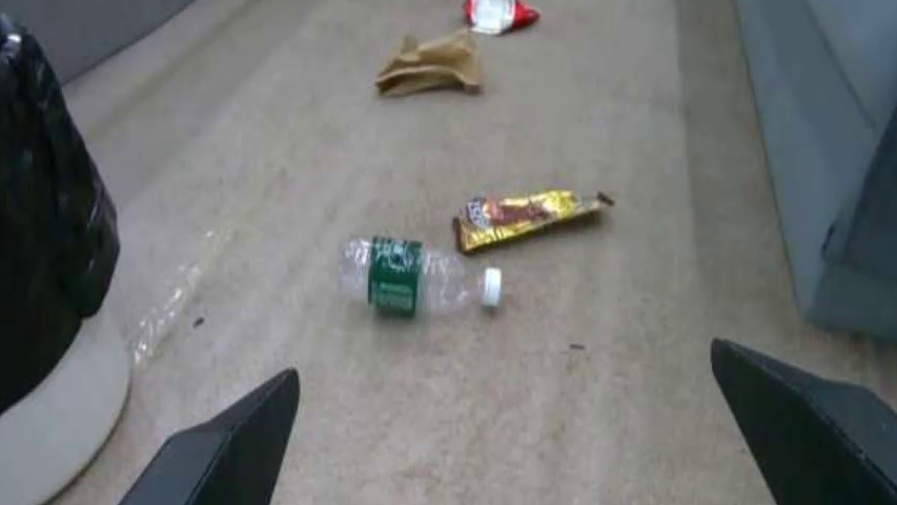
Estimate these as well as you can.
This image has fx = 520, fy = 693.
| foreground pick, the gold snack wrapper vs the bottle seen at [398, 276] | The bottle. |
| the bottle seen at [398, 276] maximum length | 17.5 cm. |
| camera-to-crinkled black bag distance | 38.5 cm. |
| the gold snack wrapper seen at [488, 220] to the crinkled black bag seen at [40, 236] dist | 44.9 cm. |
